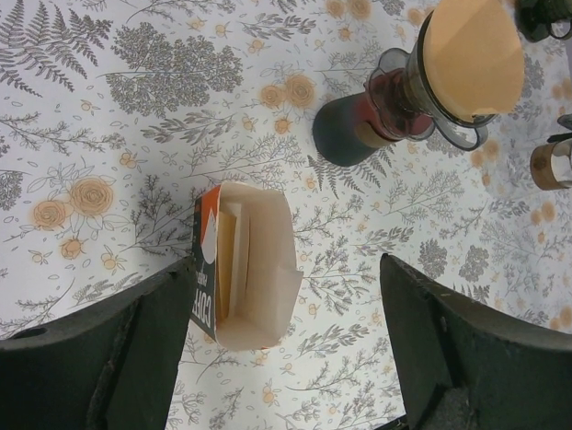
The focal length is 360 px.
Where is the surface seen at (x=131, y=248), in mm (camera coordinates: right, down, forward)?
(-164, 35, 382)

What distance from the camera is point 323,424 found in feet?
1.494

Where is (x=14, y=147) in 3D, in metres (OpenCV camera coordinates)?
(-0.261, -0.065, 0.347)

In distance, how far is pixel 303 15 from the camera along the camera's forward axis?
0.482 m

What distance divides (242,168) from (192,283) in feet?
0.991

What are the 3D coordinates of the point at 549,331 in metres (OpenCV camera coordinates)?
(0.056, 0.025, 0.075)

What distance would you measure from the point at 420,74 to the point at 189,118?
25.4 centimetres

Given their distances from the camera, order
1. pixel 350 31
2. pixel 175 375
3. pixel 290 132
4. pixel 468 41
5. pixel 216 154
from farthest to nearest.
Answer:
pixel 350 31 → pixel 290 132 → pixel 216 154 → pixel 468 41 → pixel 175 375

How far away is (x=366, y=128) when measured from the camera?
392mm

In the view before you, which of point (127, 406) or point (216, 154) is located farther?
point (216, 154)

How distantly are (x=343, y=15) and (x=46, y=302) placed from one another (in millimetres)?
509

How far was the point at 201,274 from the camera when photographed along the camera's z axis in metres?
0.342

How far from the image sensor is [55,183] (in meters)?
0.359

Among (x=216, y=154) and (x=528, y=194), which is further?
(x=528, y=194)

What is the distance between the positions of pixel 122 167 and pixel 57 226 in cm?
8.6

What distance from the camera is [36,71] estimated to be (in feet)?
1.176

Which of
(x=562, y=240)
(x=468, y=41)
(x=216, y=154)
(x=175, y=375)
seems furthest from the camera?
(x=562, y=240)

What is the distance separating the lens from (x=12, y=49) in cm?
35.2

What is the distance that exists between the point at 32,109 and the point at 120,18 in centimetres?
13.5

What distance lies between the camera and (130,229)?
383mm

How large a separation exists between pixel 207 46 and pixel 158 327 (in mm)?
401

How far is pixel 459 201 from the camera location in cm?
57.4

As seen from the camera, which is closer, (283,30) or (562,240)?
(283,30)
